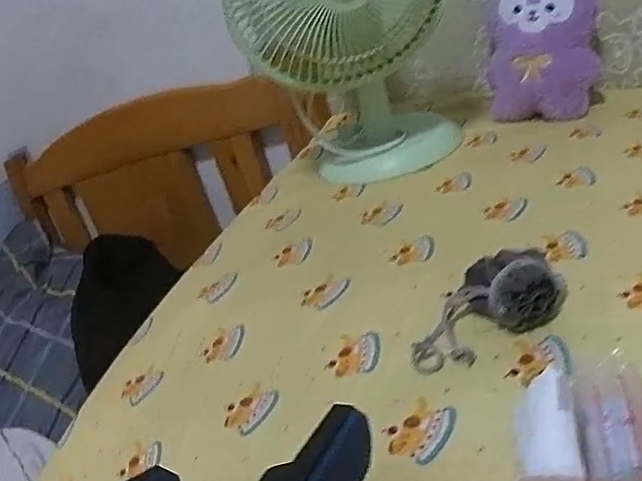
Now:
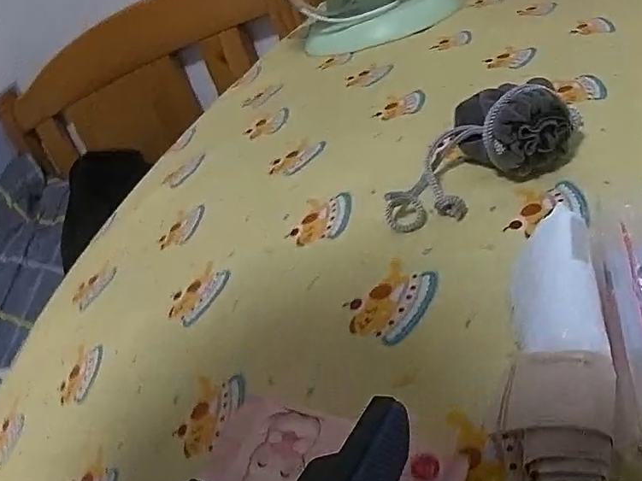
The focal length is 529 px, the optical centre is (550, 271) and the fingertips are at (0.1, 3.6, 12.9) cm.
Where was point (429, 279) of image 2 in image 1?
[449, 414]
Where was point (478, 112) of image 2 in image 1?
[483, 275]
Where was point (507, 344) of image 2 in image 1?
[512, 468]
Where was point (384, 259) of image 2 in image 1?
[412, 395]
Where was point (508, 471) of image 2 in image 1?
out of view
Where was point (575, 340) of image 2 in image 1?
[559, 467]
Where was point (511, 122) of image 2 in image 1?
[511, 292]
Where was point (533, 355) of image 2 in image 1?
[530, 477]
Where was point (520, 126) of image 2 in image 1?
[518, 295]
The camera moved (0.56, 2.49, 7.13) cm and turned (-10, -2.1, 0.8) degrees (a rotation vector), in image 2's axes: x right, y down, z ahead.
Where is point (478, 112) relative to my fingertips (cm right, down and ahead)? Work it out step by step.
Match in image 1: (483, 275)
Lens distortion: too large to triangulate
Estimated depth ≈ 24.4 cm
Right of the camera ≈ -3.5 cm
Down from the camera ≈ -7.7 cm
Offset = (right, down, depth) − fingertips = (-3.5, -7.7, 24.4) − (0.1, 3.6, 12.9) = (-3.6, -11.3, 11.5) cm
Between the fingers? no
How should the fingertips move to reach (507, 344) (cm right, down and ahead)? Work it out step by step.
Match in image 1: (512, 468)
Lens distortion: too large to triangulate
Estimated depth ≈ 17.8 cm
Right of the camera = (x − centre x) × depth ÷ focal length = (507 − 550) × 17.8 ÷ 529 = -1.4 cm
Down from the camera = (y − centre y) × depth ÷ focal length = (344 − 271) × 17.8 ÷ 529 = 2.5 cm
Offset = (right, down, depth) − fingertips = (-1.4, 2.5, 17.8) − (0.1, 3.6, 12.9) = (-1.5, -1.1, 4.9) cm
Between the fingers? no
